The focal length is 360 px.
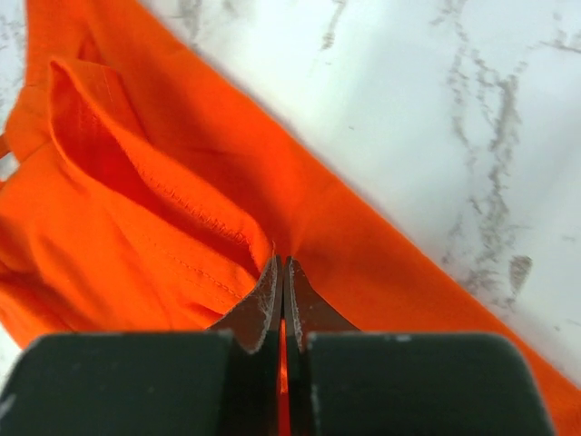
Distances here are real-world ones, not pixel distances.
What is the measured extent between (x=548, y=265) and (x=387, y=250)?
0.195 feet

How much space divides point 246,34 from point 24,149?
132 mm

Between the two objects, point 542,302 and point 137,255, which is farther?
point 137,255

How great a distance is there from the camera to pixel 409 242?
14.6 cm

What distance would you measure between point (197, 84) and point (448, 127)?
112 mm

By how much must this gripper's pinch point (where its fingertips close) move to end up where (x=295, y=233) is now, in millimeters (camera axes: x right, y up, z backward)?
(5, 14, -9)

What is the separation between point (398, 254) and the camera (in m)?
0.15

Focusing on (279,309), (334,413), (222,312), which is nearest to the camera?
(334,413)

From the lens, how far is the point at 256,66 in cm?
16.3

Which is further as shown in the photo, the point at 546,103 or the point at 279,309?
the point at 546,103

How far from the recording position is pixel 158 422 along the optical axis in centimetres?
2.9

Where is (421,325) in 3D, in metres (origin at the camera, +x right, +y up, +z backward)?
(0.054, -0.044, -0.144)

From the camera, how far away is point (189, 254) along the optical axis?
0.533ft

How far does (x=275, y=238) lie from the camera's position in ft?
0.53

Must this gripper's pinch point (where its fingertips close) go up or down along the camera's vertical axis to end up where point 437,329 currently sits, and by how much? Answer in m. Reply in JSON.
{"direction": "down", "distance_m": 0.024}

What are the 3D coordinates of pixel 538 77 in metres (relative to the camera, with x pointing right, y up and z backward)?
(0.091, 0.051, -0.127)

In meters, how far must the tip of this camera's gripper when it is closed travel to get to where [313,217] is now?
0.03

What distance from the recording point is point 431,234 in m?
0.15

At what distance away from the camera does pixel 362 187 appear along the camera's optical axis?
0.15 metres

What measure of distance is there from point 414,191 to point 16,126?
0.657 feet

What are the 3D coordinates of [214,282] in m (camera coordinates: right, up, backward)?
(-0.034, -0.029, -0.161)

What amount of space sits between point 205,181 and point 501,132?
0.405ft

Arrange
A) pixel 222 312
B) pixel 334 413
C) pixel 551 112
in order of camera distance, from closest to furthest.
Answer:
pixel 334 413
pixel 551 112
pixel 222 312

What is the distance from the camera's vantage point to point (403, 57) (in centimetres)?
14.1

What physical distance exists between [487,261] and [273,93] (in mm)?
115

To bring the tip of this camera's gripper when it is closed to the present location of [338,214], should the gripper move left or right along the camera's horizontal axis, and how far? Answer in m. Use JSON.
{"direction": "right", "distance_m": 0.023}

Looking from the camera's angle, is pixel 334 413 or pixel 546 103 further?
pixel 546 103
